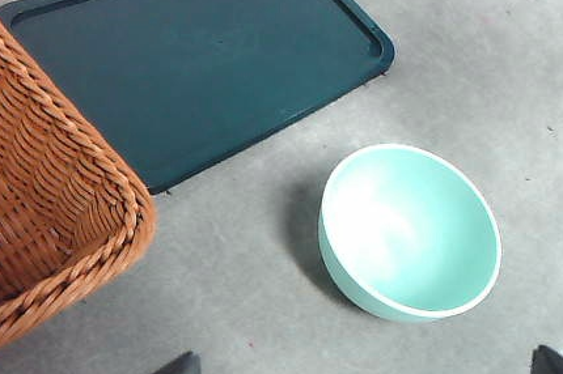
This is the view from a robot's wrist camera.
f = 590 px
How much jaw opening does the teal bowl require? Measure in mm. 120 mm
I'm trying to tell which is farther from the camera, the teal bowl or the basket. the teal bowl
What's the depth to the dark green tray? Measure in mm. 437 mm
